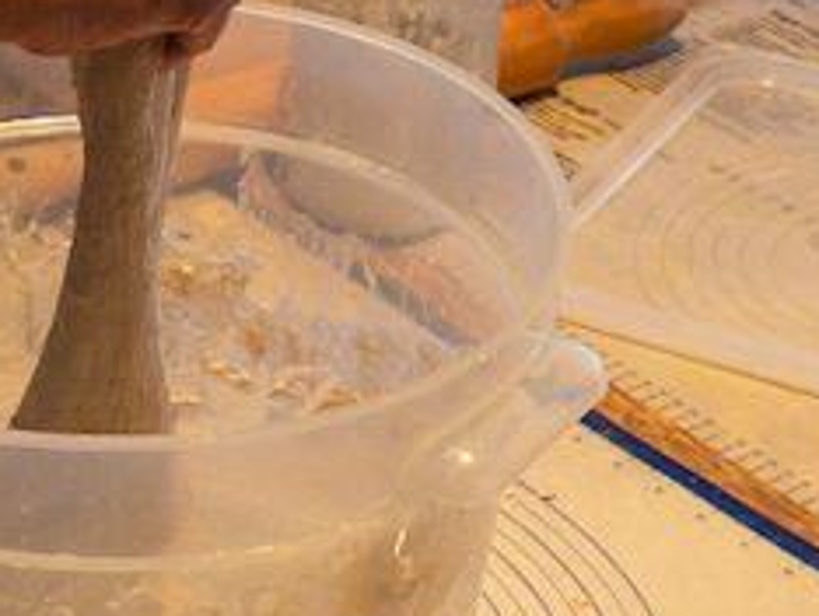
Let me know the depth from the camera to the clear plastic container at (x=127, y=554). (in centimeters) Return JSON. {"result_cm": 122.1}
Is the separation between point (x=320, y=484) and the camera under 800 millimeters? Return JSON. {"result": false}
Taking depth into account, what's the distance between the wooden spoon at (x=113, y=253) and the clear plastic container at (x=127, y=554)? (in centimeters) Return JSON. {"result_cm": 14.2}
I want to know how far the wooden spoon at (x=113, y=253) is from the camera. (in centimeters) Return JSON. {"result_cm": 132.2}
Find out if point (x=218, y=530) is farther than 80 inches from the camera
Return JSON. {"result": false}
